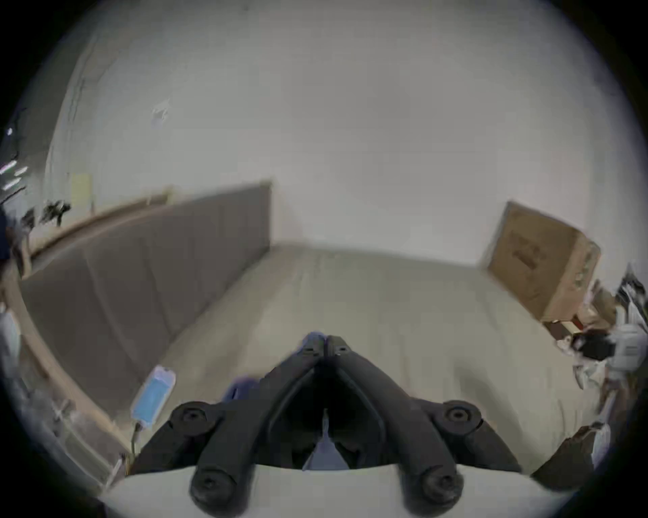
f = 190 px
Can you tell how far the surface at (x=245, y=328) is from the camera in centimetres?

Approx. 53.9 centimeters.

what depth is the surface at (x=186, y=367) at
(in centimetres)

Approx. 36.6 centimeters.

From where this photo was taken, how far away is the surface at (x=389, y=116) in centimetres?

Approx. 79.6 centimeters.

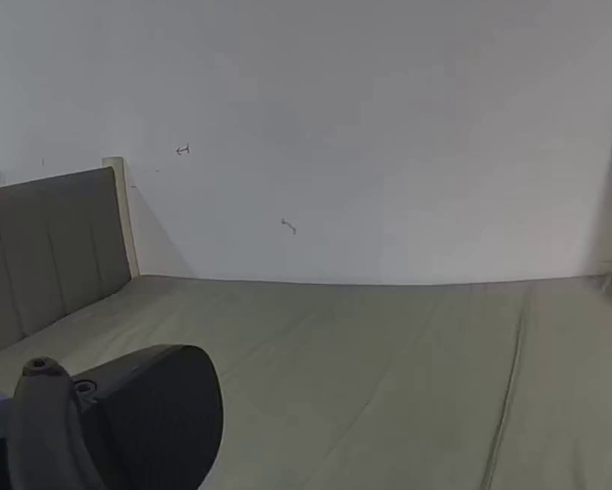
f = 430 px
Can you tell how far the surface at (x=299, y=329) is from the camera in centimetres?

Approx. 98.2 centimeters.

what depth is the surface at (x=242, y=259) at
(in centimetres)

Approx. 131.6 centimeters.

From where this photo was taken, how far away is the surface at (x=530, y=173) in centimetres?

Approx. 96.6 centimeters.

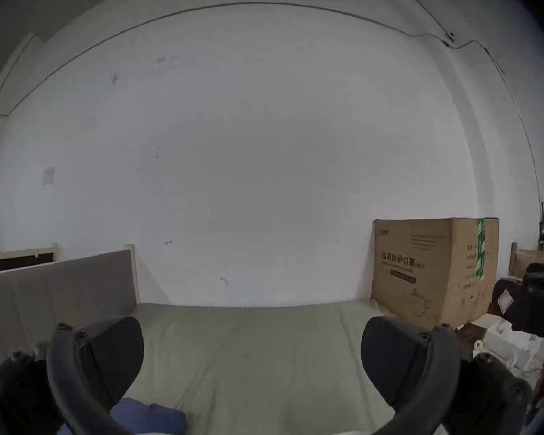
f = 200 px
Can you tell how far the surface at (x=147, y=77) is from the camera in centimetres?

Approx. 106.6 centimeters.

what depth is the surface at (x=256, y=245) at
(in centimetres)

Approx. 108.6 centimeters.

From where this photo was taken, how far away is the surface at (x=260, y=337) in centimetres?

Approx. 72.7 centimeters.

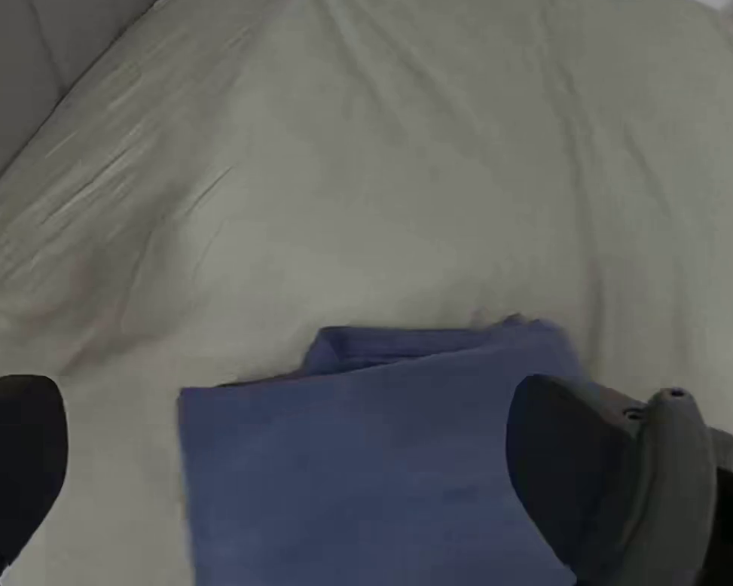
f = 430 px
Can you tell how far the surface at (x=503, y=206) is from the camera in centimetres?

Approx. 34.4 centimeters.

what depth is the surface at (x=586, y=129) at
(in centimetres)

Approx. 41.4 centimeters.

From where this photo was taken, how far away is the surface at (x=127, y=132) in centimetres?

Approx. 33.2 centimeters.

